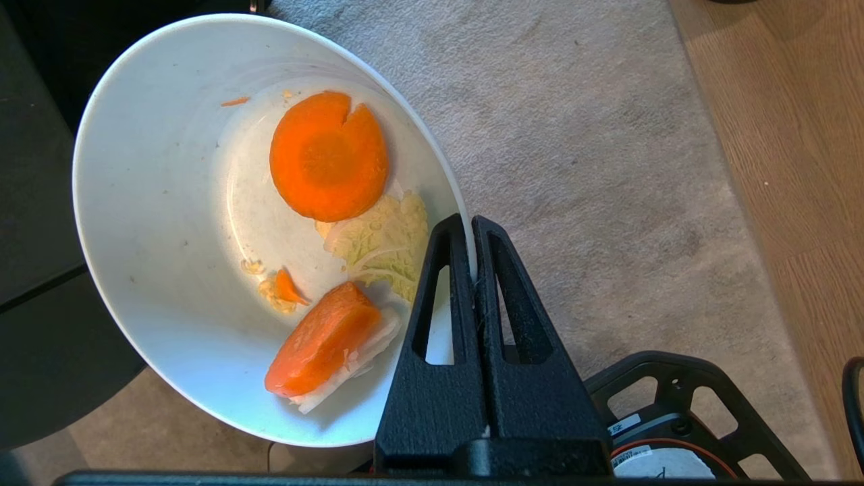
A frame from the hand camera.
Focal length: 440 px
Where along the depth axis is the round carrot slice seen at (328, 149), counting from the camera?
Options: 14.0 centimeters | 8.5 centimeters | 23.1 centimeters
14.0 centimeters
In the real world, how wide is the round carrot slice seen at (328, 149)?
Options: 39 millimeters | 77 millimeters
39 millimeters
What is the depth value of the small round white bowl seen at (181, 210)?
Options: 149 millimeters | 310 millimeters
149 millimeters
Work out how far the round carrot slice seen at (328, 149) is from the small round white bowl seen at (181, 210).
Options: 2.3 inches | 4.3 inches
2.3 inches
